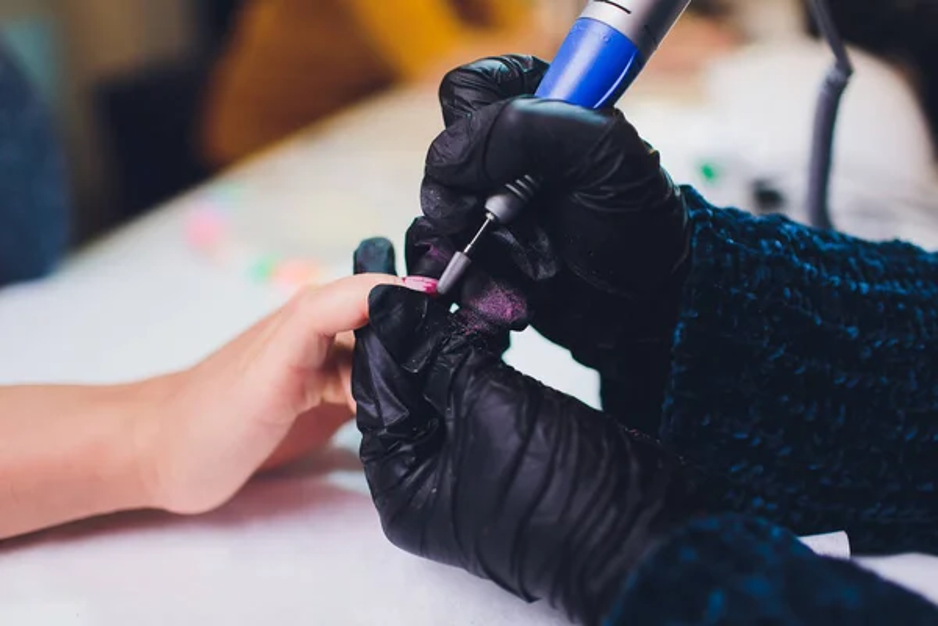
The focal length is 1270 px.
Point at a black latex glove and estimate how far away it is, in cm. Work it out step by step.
Position in the image: (563, 232)
Endpoints: (454, 72), (663, 388)
Span in the image = sqrt((663 - 454)^2 + (388 - 72)^2) = 379 px
Actual span ≈ 14.6 cm
Distance from the camera = focal length * actual span / span in the image = 1270 * 14.6 / 379 = 48.9 cm
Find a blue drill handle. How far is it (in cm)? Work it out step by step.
Position in the image: (577, 85)
Endpoints: (496, 218), (616, 30)
Span in the image = sqrt((616 - 496)^2 + (218 - 30)^2) = 223 px
Actual span ≈ 8.4 cm
Distance from the camera = focal length * actual span / span in the image = 1270 * 8.4 / 223 = 47.8 cm
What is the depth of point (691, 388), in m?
0.506
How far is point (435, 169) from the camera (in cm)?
49.0
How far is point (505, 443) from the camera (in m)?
0.464
